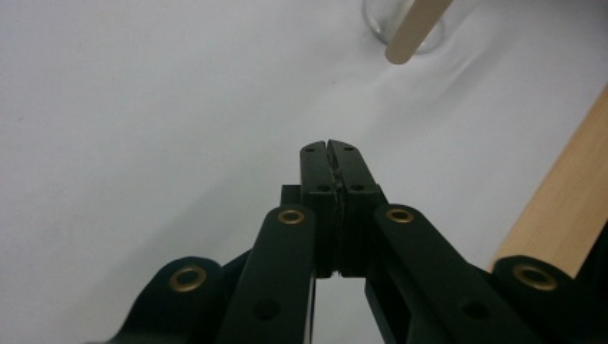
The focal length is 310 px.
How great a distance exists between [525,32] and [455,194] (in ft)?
0.622

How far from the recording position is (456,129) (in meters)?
0.236

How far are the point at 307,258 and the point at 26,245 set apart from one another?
0.579 ft

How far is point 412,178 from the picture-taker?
0.216 meters

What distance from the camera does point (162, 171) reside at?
0.611ft

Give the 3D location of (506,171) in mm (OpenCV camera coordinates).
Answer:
(152, -1, 232)

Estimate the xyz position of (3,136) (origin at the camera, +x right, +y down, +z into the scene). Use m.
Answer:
(-0.171, -0.020, 0.176)

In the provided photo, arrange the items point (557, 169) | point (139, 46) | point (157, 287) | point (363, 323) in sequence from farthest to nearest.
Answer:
point (557, 169)
point (139, 46)
point (363, 323)
point (157, 287)

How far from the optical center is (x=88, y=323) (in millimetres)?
155

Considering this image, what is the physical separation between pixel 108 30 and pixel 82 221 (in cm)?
13.0

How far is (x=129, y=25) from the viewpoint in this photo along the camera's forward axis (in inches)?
8.44

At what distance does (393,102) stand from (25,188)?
0.238 metres

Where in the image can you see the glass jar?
[402, 25]

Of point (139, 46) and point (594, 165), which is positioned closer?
point (139, 46)

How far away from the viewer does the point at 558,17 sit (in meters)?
0.301

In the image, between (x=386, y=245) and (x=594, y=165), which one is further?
(x=594, y=165)

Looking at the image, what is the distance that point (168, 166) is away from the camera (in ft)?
0.616

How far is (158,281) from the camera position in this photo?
5.9cm
